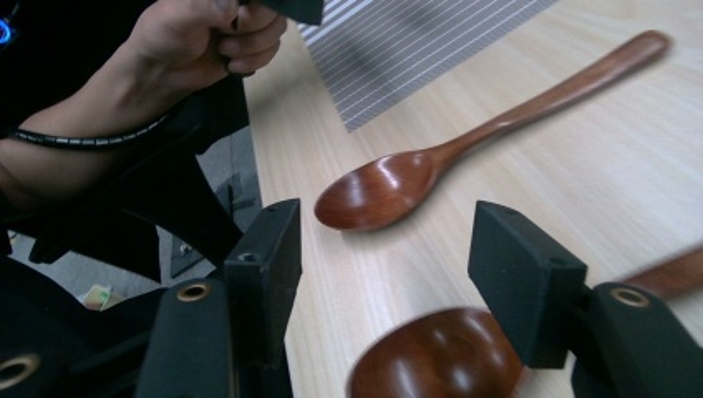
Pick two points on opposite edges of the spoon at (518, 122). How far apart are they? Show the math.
Physical span ~ 17.9 cm
Edge pixels: (322, 221), (664, 50)
Span in pixels = sqrt((664 - 322)**2 + (221 - 50)**2) = 382 px
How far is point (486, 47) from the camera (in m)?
0.23
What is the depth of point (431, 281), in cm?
16.1
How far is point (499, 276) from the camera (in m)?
0.09
